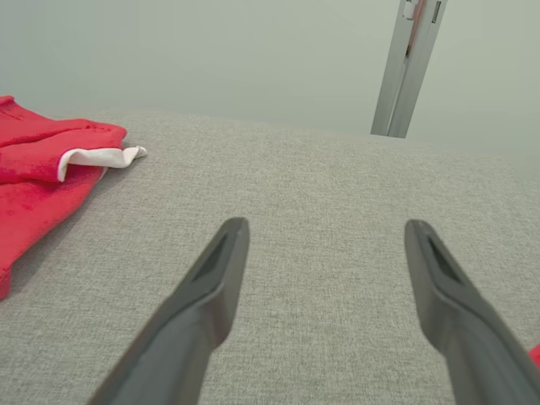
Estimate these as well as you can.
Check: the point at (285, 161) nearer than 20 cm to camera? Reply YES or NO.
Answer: NO.
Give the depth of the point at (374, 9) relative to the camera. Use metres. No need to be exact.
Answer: 0.65 m.
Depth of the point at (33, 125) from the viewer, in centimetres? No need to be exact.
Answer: 33 cm.
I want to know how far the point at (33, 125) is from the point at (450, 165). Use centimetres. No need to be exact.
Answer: 39 cm.
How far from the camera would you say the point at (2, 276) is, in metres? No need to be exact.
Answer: 0.22 m.
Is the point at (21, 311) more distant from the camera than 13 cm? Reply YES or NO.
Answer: YES.
